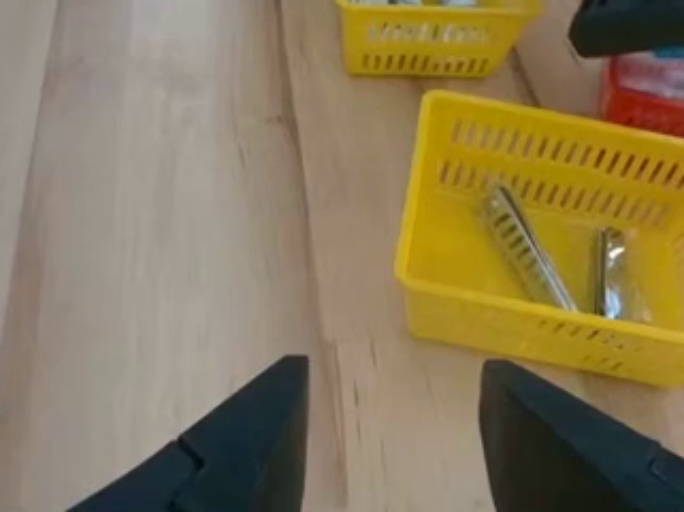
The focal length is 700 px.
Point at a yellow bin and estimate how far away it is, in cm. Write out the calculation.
Position in the image: (593, 173)
Edge pixels: (577, 367), (624, 128)
Size in the image = √((624 - 577)² + (367 - 128)²) = 244 px
Actual size ≈ 11.4 cm
Depth = focal length × actual size / size in the image = 700 × 11.4 / 244 = 32.7 cm
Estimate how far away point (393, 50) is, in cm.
39.0
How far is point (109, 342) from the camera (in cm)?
29.8
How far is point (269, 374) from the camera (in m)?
0.097
